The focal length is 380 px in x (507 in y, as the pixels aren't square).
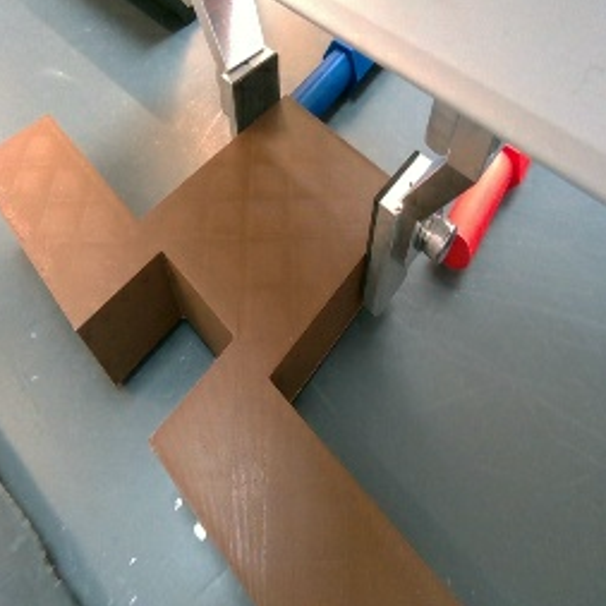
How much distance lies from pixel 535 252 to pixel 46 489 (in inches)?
7.85

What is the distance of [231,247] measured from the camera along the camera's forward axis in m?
0.123

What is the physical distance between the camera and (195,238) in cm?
12.4

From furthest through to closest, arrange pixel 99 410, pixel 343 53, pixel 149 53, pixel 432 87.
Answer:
pixel 149 53 > pixel 343 53 > pixel 99 410 > pixel 432 87

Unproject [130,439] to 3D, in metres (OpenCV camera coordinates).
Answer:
(-0.059, 0.035, 0.126)

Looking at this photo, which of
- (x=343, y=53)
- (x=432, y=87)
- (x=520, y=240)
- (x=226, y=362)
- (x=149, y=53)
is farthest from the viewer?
(x=149, y=53)

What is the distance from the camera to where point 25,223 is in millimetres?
123

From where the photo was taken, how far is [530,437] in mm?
131

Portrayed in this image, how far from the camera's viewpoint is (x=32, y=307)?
5.66 inches

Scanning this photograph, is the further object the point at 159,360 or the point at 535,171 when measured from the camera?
the point at 535,171

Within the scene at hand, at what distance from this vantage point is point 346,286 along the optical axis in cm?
12.3

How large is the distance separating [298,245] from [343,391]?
0.043 m

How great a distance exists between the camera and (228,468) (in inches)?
3.71

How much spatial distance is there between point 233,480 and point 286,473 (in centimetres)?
1.3

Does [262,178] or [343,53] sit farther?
[343,53]

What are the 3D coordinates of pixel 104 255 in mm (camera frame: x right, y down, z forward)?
(-65, -12, 120)

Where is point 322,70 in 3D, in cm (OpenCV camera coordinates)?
(0.9, -8.5, 18.1)

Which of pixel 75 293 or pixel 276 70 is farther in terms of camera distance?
pixel 276 70

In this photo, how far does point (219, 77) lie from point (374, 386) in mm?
105

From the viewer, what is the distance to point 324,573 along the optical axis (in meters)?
0.088

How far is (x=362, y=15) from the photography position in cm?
7.6

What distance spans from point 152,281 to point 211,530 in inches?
2.57

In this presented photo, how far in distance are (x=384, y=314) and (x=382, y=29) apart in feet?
0.287
